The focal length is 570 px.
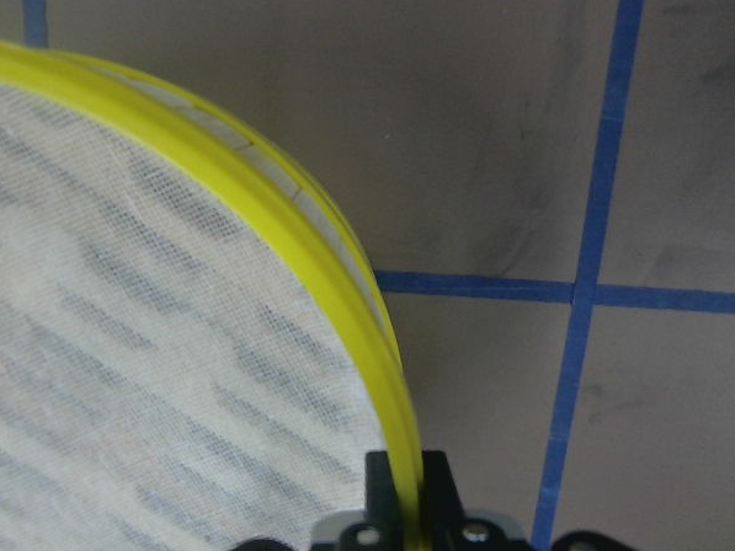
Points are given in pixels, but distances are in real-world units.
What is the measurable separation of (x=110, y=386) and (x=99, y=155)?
0.077 metres

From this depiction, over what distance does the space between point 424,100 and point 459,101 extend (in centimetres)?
1.5

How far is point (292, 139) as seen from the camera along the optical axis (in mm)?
247

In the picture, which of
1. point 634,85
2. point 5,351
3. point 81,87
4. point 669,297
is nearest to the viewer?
point 81,87

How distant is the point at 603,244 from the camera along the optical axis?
255 mm

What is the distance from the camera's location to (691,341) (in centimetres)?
26.5

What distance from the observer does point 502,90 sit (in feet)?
0.786

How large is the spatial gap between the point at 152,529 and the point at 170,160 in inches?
5.53

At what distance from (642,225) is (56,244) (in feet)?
0.750

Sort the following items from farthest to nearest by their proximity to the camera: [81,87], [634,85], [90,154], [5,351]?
1. [634,85]
2. [5,351]
3. [90,154]
4. [81,87]

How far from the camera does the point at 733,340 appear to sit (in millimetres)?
264

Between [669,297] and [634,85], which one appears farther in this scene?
[669,297]

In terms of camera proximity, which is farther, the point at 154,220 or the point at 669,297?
the point at 669,297

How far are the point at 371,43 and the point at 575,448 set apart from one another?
0.691ft

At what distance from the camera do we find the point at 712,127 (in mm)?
241

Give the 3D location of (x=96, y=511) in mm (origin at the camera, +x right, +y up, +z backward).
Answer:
(-94, -82, -198)

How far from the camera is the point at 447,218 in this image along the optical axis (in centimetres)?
25.3

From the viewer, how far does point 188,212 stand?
15.5cm

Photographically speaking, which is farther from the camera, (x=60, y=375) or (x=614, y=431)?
(x=614, y=431)

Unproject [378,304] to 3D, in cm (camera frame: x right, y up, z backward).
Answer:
(0.3, -0.7, -14.2)

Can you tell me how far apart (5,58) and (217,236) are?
0.062 metres

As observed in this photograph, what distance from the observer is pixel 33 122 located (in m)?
0.148

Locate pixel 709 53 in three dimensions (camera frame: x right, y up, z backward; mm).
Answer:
(140, 91, -234)
